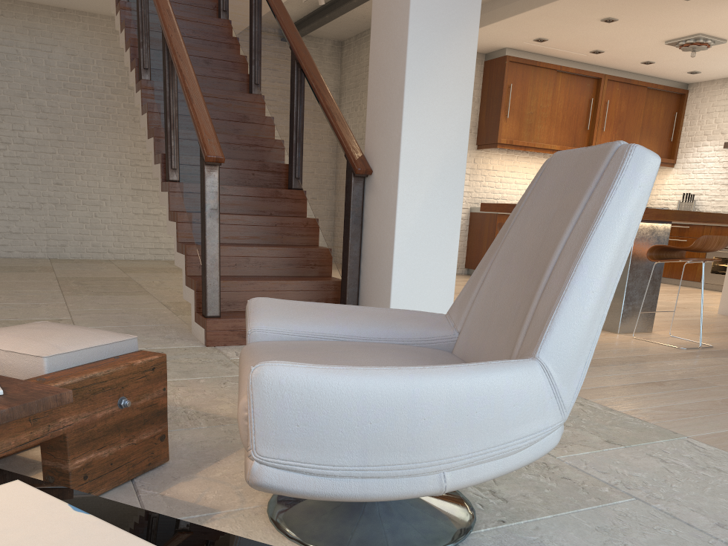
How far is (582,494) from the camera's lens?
6.31 ft

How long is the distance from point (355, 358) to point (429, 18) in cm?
261

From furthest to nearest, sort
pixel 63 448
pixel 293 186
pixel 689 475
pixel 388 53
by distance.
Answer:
pixel 293 186, pixel 388 53, pixel 689 475, pixel 63 448

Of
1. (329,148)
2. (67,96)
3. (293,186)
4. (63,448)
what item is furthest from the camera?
(67,96)

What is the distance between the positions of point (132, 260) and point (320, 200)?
4929mm

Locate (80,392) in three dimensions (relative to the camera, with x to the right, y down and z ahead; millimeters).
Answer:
(-738, 307, 1654)

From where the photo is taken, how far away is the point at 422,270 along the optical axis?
391cm

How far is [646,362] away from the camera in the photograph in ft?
13.0

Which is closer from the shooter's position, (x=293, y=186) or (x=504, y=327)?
(x=504, y=327)

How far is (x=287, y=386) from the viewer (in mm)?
1168

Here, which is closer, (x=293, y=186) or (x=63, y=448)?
(x=63, y=448)

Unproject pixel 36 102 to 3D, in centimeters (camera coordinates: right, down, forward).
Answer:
(-387, -198, 813)

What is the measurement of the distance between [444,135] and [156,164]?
222 centimetres

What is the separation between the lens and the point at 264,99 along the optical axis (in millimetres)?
5653

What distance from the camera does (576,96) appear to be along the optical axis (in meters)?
9.31

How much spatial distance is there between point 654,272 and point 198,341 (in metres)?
3.43

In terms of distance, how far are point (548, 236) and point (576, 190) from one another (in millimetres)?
124

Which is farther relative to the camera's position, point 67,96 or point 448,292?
point 67,96

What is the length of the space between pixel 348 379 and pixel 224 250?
3173 mm

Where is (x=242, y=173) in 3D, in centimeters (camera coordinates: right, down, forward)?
(-90, -72, 500)

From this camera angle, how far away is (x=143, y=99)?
211 inches

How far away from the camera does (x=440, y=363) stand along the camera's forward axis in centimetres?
175

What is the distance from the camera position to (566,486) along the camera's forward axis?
1.97 meters
